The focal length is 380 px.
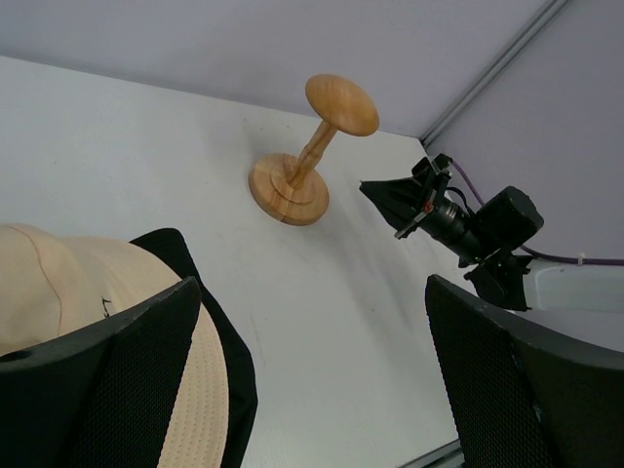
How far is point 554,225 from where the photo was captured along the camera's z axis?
2.818 ft

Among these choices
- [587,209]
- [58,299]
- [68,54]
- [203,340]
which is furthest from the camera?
[587,209]

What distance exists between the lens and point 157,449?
0.361 feet

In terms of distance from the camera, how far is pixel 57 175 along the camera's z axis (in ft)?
1.66

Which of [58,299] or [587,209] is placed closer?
[58,299]

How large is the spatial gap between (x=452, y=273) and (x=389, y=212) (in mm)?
373

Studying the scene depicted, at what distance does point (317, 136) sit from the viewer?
602 millimetres

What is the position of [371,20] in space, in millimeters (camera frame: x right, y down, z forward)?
(114, -423, 739)

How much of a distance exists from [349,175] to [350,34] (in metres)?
0.28

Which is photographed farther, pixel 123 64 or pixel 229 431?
pixel 123 64

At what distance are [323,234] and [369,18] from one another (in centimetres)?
43.3

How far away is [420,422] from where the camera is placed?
570 mm

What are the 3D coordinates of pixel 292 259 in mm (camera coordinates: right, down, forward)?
(-35, 36, 616)

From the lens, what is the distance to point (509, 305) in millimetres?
507

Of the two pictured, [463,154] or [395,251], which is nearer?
[395,251]

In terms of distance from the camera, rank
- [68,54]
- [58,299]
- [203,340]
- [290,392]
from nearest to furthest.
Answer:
[58,299] → [203,340] → [290,392] → [68,54]

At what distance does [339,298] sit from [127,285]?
0.38 m

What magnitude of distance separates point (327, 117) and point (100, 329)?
472 millimetres

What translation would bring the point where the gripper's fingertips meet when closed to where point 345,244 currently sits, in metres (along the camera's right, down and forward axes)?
(0.060, -0.005, 0.546)

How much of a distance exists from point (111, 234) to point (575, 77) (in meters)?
0.96

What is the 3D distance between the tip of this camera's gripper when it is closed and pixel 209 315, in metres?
0.21

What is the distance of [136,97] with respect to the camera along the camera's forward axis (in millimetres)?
645

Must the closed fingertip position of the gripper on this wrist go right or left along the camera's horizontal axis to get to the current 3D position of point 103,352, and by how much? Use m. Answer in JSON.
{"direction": "left", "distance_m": 0.044}

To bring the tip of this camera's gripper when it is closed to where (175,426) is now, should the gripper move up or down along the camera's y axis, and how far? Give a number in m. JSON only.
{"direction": "down", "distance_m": 0.115}

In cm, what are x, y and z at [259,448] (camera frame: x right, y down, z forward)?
(-6.3, 24.7, 44.1)

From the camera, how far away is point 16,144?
50.1 cm

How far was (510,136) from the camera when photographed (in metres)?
0.94
